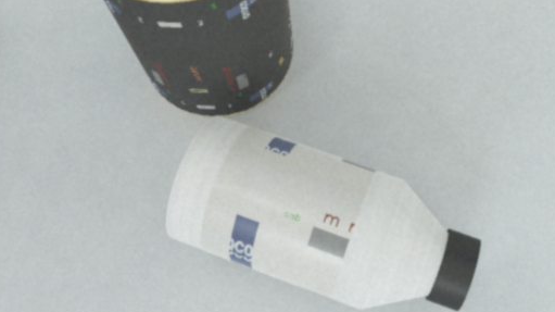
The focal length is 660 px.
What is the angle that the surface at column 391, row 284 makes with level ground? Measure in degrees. roughly 55°
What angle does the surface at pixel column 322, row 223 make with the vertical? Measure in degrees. roughly 77°
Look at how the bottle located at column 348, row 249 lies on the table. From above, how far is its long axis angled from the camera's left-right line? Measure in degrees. roughly 22°
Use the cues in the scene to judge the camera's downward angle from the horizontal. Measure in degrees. roughly 70°
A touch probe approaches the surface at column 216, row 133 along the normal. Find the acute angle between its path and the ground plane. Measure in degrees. roughly 59°
